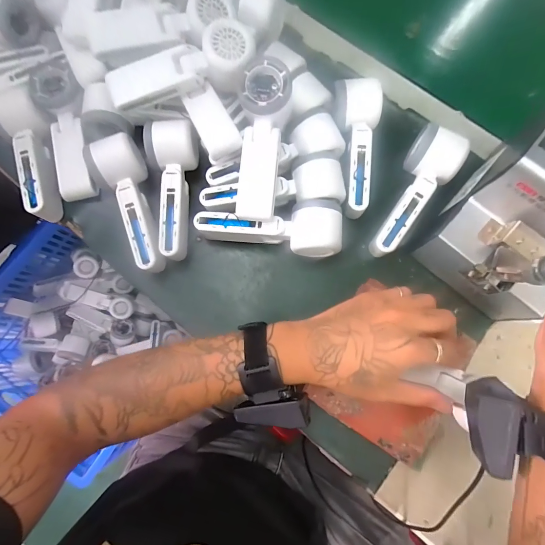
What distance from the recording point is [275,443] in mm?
527

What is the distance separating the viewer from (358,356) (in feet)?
0.88

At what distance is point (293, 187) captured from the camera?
37.6 centimetres

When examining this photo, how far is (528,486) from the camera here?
0.24 m

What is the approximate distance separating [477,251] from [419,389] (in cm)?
14.6

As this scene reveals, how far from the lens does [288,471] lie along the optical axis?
473 millimetres

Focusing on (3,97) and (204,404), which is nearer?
(204,404)

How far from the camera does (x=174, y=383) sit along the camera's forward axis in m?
0.29

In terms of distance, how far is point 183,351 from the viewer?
29.6 cm

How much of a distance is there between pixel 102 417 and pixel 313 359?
7.33 inches

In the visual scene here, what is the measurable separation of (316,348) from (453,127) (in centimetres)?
35.0

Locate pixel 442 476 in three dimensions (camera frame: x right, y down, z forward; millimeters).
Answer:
(182, 218, 346)

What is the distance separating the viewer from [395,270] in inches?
15.58

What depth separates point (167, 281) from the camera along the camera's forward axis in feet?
1.25

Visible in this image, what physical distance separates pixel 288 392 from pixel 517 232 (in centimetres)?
25.5

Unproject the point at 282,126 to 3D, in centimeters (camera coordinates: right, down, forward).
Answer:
(1.2, -17.2, 38.0)

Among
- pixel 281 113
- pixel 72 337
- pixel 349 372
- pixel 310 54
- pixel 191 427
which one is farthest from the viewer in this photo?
pixel 72 337

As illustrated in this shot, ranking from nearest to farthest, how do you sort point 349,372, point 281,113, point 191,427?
point 349,372, point 281,113, point 191,427

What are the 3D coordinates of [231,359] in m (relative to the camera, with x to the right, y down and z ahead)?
(-0.037, 0.077, 0.288)

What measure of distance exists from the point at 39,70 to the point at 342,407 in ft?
1.70

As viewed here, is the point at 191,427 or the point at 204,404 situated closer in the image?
the point at 204,404

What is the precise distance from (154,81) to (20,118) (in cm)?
17.7

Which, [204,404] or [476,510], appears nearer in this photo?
[204,404]
